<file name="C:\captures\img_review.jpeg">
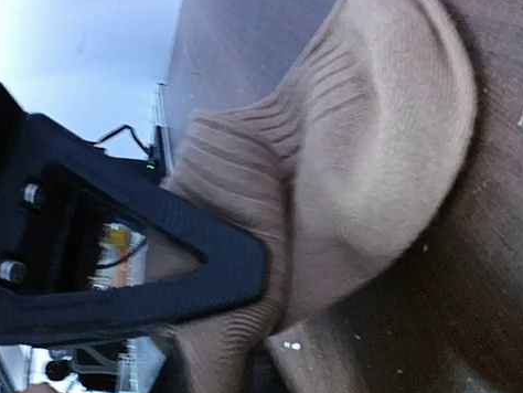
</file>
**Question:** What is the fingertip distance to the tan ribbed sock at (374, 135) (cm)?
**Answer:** 6.9 centimeters

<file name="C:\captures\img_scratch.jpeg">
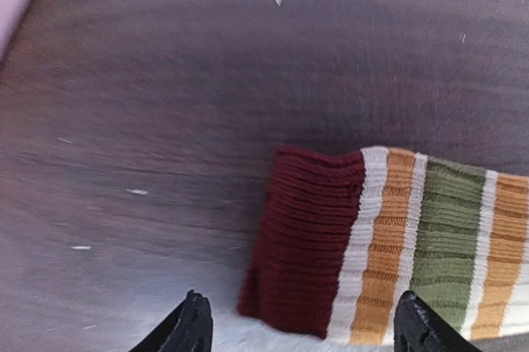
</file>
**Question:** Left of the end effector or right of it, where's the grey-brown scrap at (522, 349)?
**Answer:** right

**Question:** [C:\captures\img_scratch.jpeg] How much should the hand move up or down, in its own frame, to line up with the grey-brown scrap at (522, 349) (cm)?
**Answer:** 6.5 centimeters down

